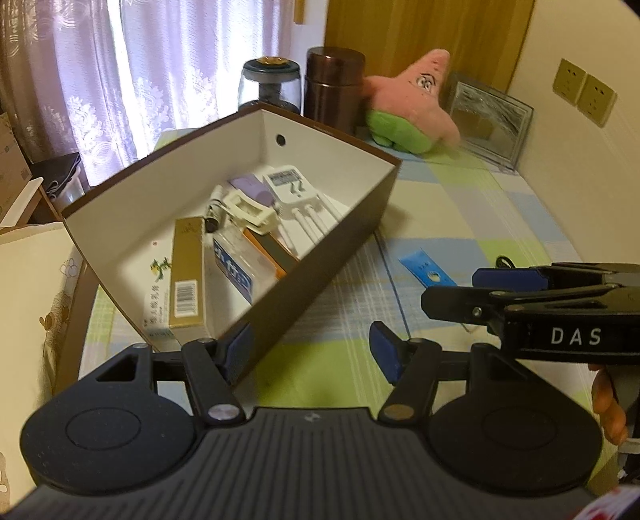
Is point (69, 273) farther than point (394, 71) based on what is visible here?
Yes

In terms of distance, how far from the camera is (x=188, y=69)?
1.13 metres

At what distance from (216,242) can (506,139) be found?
26.35 inches

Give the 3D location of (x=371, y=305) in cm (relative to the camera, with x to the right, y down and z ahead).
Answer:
(7.0, 6.0, 34.8)

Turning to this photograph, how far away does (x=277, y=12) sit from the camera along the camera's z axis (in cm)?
101.3

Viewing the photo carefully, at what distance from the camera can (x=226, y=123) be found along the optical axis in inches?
15.33

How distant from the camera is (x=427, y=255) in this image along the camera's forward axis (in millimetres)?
397

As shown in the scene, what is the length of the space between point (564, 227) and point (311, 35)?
75.6cm

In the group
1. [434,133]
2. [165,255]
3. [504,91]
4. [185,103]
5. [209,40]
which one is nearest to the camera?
[165,255]

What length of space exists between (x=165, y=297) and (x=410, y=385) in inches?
11.16

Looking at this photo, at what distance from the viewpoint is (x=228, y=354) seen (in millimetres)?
96

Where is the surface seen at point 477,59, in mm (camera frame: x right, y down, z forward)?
(389, -459, 511)

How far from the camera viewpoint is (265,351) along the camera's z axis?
286 millimetres

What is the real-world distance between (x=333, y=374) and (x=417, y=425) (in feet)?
0.81

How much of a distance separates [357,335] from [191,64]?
1.41 meters

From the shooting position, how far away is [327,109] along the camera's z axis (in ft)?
1.65

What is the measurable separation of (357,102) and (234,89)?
1.04 metres

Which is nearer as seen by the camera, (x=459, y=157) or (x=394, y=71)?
(x=394, y=71)

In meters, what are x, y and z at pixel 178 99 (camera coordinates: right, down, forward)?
(-0.672, -0.782, 1.246)

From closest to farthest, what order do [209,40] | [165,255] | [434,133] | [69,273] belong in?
[165,255], [434,133], [69,273], [209,40]

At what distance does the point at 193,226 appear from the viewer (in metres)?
0.32

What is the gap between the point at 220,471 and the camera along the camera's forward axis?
0.138 ft

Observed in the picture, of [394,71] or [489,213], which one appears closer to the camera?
[489,213]
